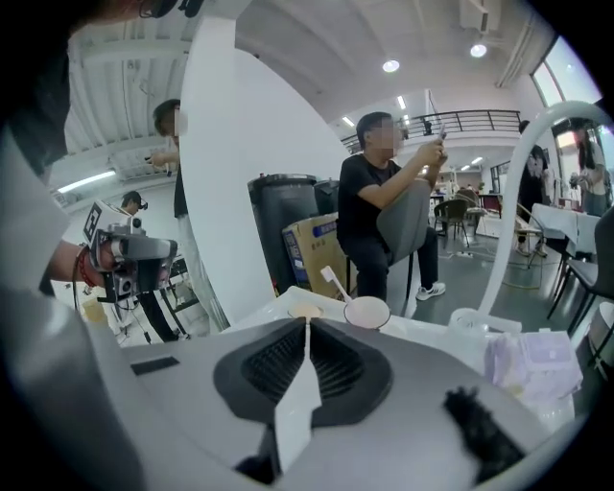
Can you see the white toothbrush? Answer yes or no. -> yes
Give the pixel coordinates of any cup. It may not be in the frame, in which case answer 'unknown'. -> (366, 312)
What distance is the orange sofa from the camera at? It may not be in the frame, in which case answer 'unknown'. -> unknown
